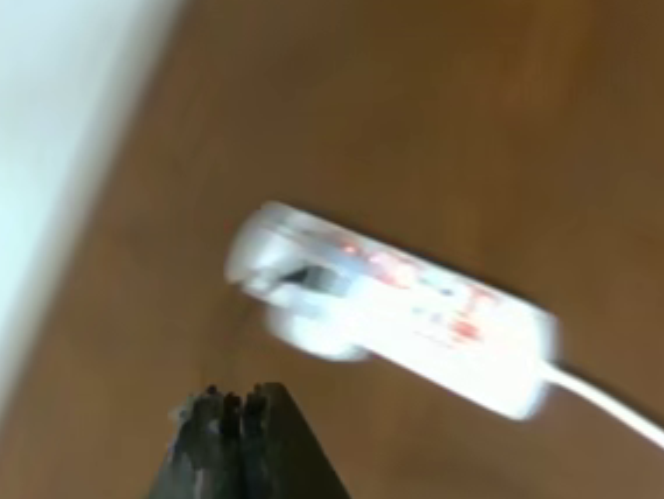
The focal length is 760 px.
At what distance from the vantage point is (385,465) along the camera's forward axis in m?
0.516

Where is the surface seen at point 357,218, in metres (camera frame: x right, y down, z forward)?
(0.016, -0.024, 0.559)

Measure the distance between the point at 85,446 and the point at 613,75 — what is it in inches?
19.31

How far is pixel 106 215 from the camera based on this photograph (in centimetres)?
67.0

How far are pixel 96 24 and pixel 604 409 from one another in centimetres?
46.4

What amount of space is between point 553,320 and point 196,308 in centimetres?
26.9

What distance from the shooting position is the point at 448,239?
1.728ft

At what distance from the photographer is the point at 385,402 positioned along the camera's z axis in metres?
0.524

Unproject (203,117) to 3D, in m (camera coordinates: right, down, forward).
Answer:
(-0.112, -0.114, 0.641)

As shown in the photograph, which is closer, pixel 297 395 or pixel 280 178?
pixel 297 395

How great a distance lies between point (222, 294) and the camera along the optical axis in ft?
1.959

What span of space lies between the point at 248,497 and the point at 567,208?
45.4 cm

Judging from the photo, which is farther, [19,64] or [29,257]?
[29,257]

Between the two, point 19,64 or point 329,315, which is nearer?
point 329,315

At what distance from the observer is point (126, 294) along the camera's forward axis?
25.21 inches

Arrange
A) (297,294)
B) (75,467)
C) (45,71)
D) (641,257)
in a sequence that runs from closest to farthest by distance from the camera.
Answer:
(641,257) → (297,294) → (45,71) → (75,467)

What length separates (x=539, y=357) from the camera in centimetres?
46.6

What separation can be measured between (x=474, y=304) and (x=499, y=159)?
0.101 meters

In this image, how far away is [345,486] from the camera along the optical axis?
1.712 ft

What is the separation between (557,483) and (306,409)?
0.167 m

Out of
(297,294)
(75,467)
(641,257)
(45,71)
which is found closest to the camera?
(641,257)

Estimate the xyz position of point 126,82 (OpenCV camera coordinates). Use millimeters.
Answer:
(-184, -149, 651)

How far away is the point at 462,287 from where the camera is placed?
50.4 centimetres
